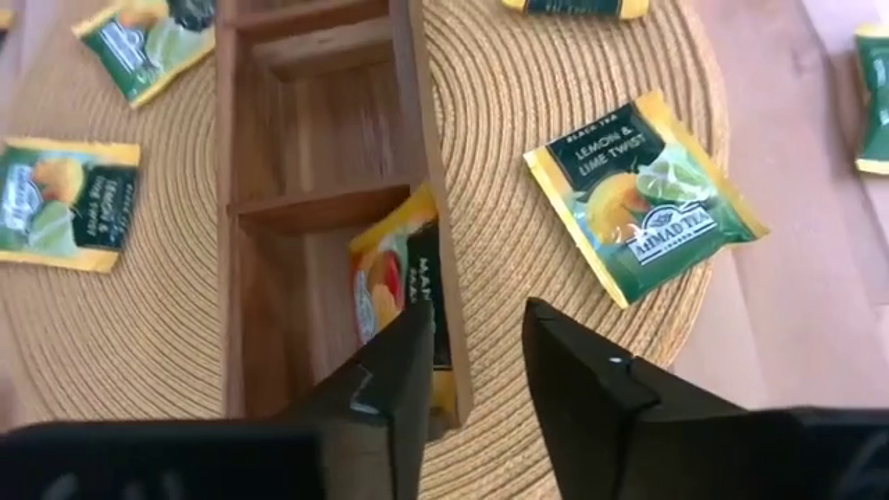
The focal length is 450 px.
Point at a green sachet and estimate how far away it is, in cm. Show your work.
Pixel: (653, 210)
Endpoints: (597, 119), (689, 267)
Span in the image = √((689 − 597)² + (267 − 119)²) = 174 px
Physical span ≈ 7.3 cm
Distance from the camera = focal length × physical span ÷ span in the image = 450 × 7.3 ÷ 174 = 18.9 cm
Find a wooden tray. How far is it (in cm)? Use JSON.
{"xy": [328, 134], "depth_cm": 20.8}
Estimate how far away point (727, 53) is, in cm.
19.8
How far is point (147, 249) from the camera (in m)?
0.219
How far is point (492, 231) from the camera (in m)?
0.196
